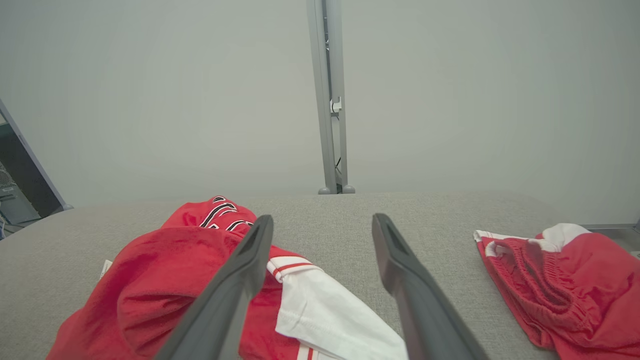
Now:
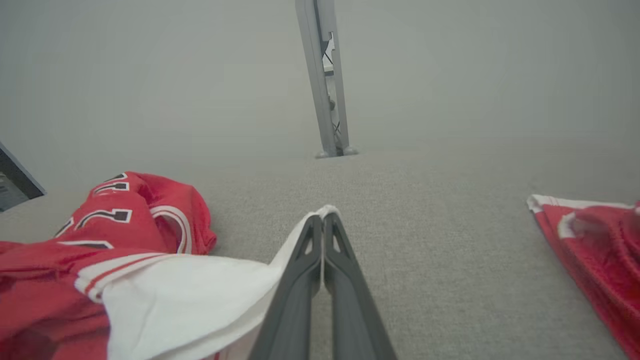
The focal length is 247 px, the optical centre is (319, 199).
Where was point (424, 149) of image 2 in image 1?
[407, 193]
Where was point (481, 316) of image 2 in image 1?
hidden
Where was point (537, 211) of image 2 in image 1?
[478, 241]
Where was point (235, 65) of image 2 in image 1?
[259, 113]
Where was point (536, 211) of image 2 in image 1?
[478, 240]
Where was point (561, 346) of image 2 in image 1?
[480, 317]
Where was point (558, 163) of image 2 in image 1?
[500, 209]
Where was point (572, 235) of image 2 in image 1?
[493, 255]
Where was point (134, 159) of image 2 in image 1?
[157, 181]
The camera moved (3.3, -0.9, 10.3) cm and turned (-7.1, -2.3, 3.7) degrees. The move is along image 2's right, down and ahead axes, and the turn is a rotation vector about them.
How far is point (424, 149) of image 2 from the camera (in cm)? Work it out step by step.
In image 1: (407, 193)
Lens distortion: small
Without the rotation = (407, 193) rotated by (7.1, 2.3, -3.7) degrees = (418, 156)
Parallax in y = 156 - 149 = 7 px, too small to triangulate
Estimated depth ≈ 33.4 cm
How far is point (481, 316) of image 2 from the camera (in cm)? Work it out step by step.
In image 1: hidden, so can't triangulate
Estimated depth ≈ 14.8 cm
